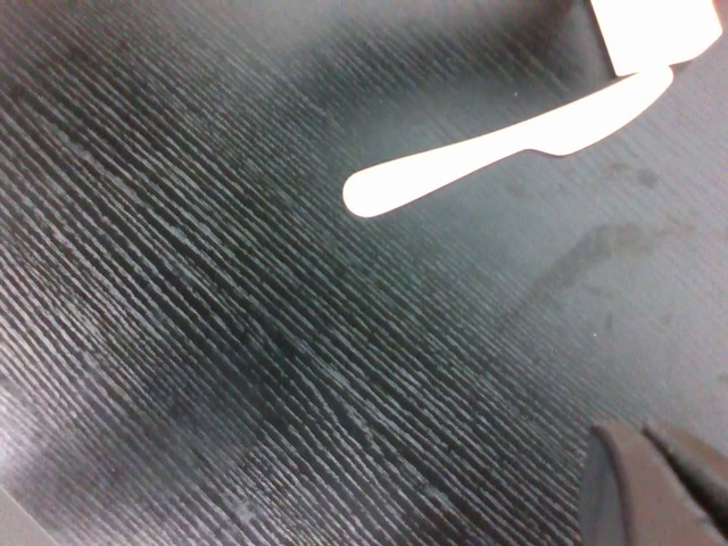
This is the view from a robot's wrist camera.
- Is it the surface at (513,480) or the surface at (197,225) that's closer to the camera?
- The surface at (513,480).
- What is the distance between the camera and the surface at (137,192)? I need it in cm.
- 33.7 centimetres.
- Taking depth into account, what's the distance between the surface at (676,174) and the surface at (58,25)? I need it in cm.
- 31.9 centimetres.
- Work out how far the surface at (24,253) is from the camera's viewpoint. I need it in cm.
- 33.0 centimetres.
